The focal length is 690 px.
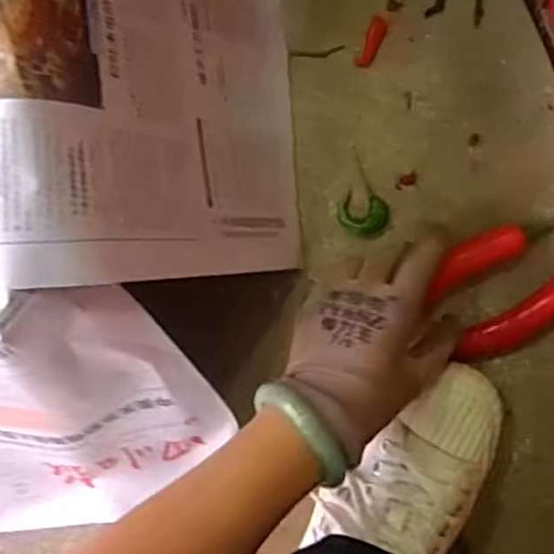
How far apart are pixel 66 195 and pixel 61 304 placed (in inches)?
2.12

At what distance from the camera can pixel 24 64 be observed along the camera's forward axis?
32.0 cm

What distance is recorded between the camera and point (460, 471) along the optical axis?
0.444 metres

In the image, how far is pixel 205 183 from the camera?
41.9cm

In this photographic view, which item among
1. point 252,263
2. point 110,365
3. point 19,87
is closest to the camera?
point 19,87

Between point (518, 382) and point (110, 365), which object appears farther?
point (518, 382)

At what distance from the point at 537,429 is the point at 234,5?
1.161 feet

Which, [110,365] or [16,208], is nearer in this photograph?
[16,208]

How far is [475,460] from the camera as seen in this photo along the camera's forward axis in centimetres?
44.6

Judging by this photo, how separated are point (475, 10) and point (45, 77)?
0.295 metres

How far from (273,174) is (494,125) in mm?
156

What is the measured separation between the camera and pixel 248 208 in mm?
449

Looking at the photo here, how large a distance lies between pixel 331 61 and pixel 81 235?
238mm

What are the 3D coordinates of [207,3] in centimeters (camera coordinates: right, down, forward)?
(-4.5, -17.9, 44.0)

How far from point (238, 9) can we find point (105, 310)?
0.231 meters

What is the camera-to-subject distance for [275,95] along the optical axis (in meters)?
0.483

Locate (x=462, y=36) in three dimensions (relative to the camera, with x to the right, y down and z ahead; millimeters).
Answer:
(129, -167, 462)

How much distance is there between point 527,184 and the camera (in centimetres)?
46.0

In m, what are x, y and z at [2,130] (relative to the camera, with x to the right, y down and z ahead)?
(-0.128, -0.069, 0.324)

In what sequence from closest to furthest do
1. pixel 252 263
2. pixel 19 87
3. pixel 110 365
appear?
1. pixel 19 87
2. pixel 110 365
3. pixel 252 263

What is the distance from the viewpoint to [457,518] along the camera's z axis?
44.0cm

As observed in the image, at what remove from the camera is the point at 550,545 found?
0.473 m
